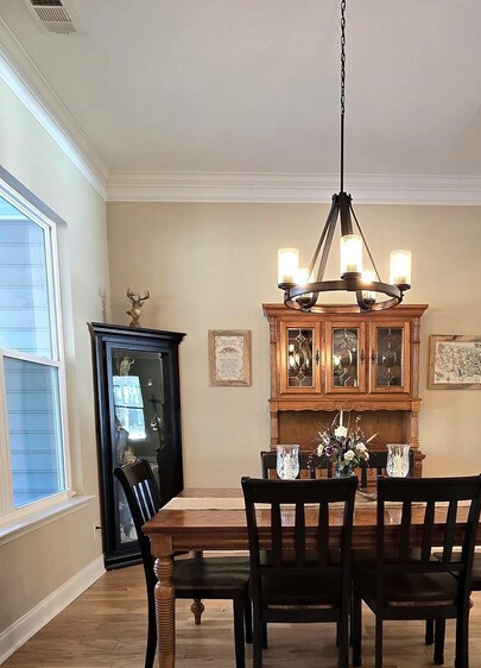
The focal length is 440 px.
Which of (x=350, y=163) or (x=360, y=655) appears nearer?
(x=360, y=655)

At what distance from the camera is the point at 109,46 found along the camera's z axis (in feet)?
7.67

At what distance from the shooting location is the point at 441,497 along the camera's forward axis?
1578 millimetres

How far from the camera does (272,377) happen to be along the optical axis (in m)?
3.53

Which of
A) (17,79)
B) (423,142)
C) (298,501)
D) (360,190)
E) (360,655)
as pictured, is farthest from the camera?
(360,190)

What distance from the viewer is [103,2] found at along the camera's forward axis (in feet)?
6.75

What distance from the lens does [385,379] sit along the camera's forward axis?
340 cm

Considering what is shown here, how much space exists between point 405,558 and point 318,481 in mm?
533

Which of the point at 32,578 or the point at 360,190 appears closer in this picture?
the point at 32,578

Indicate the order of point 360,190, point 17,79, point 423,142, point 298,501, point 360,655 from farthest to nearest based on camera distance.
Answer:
point 360,190 → point 423,142 → point 17,79 → point 360,655 → point 298,501

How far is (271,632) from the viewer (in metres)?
2.40

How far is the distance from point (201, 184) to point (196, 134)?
2.10ft

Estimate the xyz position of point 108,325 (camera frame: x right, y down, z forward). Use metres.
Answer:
(-0.92, -0.06, 3.32)

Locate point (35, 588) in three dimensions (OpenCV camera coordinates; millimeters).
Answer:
(-1107, 1402, 2556)

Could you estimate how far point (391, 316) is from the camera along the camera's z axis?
3370 mm

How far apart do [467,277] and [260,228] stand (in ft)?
6.00

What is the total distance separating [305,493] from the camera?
5.25ft

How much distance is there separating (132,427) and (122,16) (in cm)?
260

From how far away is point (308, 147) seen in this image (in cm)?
323

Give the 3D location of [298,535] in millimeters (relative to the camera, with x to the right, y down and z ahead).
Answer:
(231, 777, 1669)

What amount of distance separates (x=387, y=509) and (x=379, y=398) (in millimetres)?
1479

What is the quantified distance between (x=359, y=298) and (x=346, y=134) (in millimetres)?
1469

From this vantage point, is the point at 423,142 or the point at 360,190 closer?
the point at 423,142
